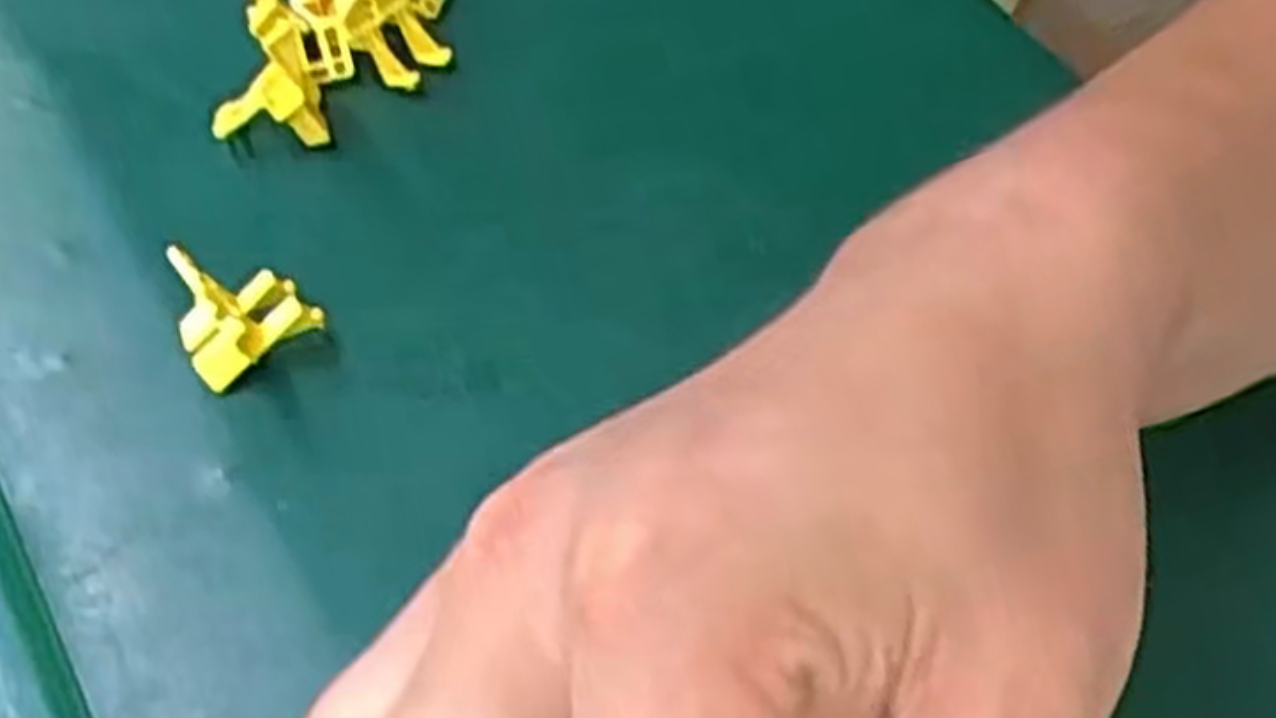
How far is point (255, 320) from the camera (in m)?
0.311
